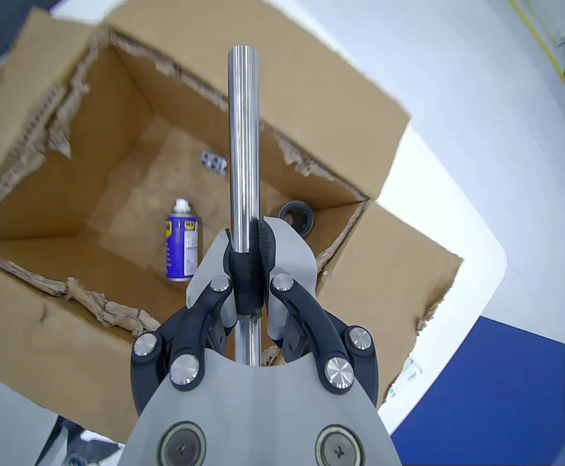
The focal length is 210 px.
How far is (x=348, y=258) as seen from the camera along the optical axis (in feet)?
0.694

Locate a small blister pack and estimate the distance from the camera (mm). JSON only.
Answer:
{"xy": [213, 162], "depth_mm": 329}

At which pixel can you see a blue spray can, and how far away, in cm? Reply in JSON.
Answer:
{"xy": [180, 246], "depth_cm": 29.8}

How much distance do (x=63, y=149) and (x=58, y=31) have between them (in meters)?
0.109

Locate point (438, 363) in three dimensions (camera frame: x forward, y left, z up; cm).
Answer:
(42.3, -36.3, -29.1)

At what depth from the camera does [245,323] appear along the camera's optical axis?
0.113 meters

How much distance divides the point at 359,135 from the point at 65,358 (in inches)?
13.33

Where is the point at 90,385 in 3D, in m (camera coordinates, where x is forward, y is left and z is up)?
(0.175, 0.154, -0.137)

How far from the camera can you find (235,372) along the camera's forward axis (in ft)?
0.216

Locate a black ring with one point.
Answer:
[296, 215]

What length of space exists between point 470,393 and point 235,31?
0.991 metres

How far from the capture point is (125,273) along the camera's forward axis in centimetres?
28.3

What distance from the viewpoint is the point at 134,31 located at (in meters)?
0.181

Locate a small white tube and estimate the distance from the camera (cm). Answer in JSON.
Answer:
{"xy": [406, 375], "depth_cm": 36.8}

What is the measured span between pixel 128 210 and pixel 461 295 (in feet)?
2.169

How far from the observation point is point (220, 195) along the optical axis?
34.5 centimetres

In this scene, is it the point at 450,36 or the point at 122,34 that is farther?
the point at 450,36

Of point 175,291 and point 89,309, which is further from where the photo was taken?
point 175,291

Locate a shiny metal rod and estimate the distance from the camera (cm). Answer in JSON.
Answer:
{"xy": [242, 133], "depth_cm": 10.6}

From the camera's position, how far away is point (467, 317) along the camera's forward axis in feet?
1.422

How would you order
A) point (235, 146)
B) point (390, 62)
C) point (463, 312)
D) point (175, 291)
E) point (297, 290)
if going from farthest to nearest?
point (390, 62)
point (463, 312)
point (175, 291)
point (235, 146)
point (297, 290)

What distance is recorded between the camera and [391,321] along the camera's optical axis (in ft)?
0.704
